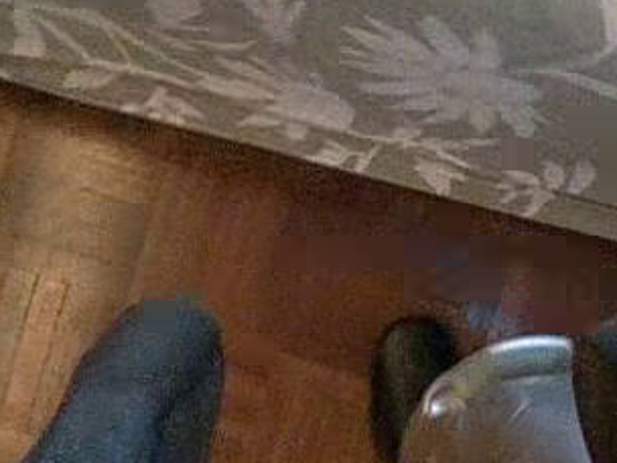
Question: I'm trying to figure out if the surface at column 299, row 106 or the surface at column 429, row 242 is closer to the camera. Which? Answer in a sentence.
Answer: Out of the surface at column 299, row 106 and the surface at column 429, row 242, closest to the camera is the surface at column 299, row 106.

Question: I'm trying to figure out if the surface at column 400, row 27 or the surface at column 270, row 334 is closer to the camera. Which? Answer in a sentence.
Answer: Out of the surface at column 400, row 27 and the surface at column 270, row 334, closest to the camera is the surface at column 400, row 27.

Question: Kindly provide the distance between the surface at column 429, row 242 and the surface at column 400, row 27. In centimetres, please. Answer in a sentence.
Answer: A string stretched from the surface at column 429, row 242 to the surface at column 400, row 27 would measure 37.6 centimeters.

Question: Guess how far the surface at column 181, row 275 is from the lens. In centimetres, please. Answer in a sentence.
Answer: The surface at column 181, row 275 sits 65.2 centimeters from the camera.

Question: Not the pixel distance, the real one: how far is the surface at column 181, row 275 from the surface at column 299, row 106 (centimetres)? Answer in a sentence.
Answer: The real-world distance between the surface at column 181, row 275 and the surface at column 299, row 106 is approximately 30.4 centimeters.

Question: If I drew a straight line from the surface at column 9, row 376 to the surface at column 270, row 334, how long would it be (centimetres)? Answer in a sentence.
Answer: A string stretched from the surface at column 9, row 376 to the surface at column 270, row 334 would measure 21.2 centimeters.

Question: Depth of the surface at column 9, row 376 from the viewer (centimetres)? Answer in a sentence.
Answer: From the viewpoint of this photo, the surface at column 9, row 376 is 66.0 centimeters away.

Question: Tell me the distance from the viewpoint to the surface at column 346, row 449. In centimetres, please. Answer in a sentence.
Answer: Seen from the camera, the surface at column 346, row 449 lies at a depth of 65.1 centimeters.

